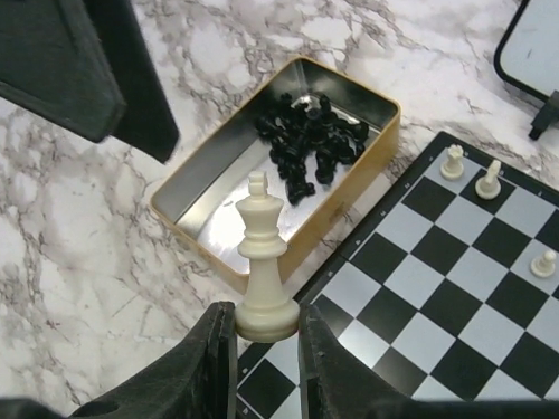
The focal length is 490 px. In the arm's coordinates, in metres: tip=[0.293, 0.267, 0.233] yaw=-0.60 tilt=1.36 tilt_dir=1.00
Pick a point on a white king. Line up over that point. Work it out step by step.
White king: at (262, 255)
Where the gripper would land: (268, 313)
Offset right in the image ≈ 0.003 m
Offset up in the image ≈ 0.007 m
Image right, in the arm's axes = (cos(yaw), sin(yaw)) = (cos(-0.60), sin(-0.60)) = (0.825, -0.565)
Image up, in the arm's axes = (-sin(yaw), cos(yaw)) = (0.565, 0.825)
Move = offset right * image right + offset up * image up = 0.003 * (0.825, -0.565) + 0.007 * (0.565, 0.825) = (0.006, 0.004) m
Target = tip + move = (0.293, 0.267) + (0.006, 0.004) = (0.299, 0.271) m
Distance to move = sqrt(0.006^2 + 0.004^2) = 0.007 m
Lined up to begin with (within 0.02 m)? 0.007 < 0.02, so yes
